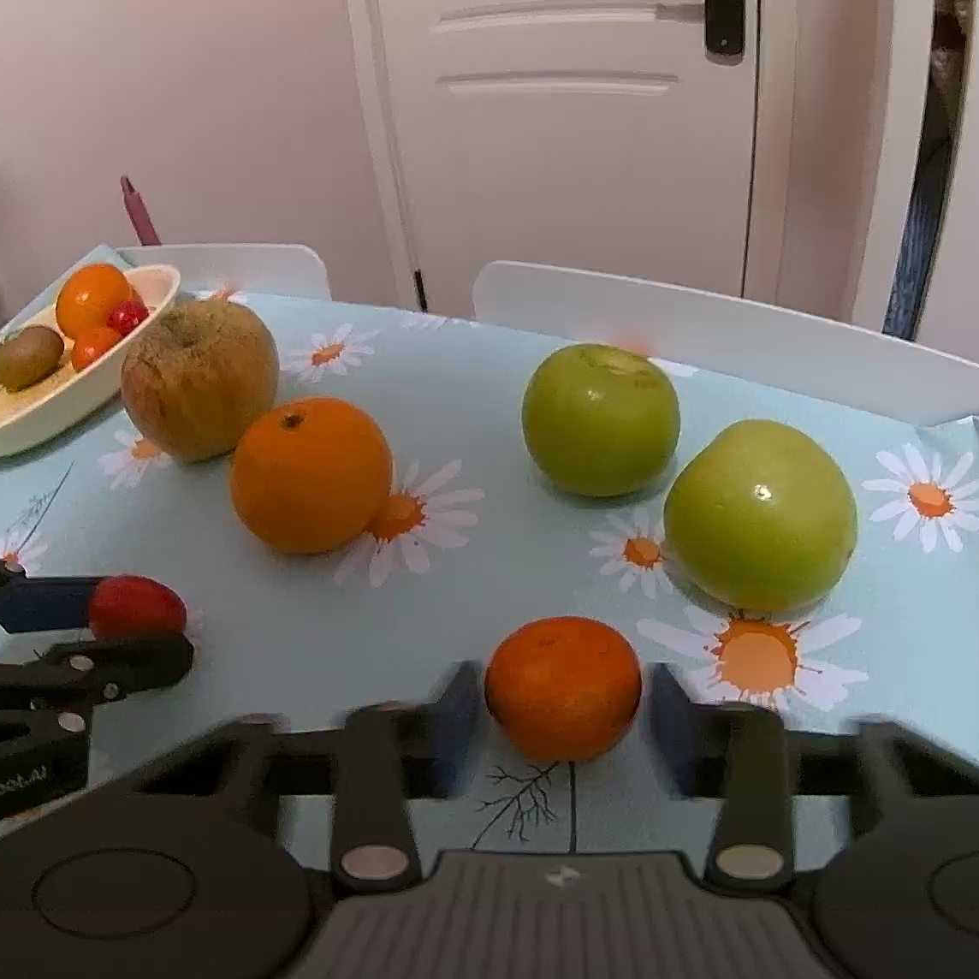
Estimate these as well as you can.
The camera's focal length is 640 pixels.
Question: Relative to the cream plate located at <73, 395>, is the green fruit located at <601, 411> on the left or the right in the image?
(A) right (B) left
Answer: (A) right

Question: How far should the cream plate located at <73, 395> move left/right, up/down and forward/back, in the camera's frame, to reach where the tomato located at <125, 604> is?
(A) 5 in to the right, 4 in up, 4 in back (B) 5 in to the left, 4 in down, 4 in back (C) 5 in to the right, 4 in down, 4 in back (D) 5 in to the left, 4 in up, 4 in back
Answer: (C) 5 in to the right, 4 in down, 4 in back

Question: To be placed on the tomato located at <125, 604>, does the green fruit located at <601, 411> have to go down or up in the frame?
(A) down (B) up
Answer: (A) down

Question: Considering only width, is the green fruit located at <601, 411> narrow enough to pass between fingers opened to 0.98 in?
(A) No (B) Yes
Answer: (A) No

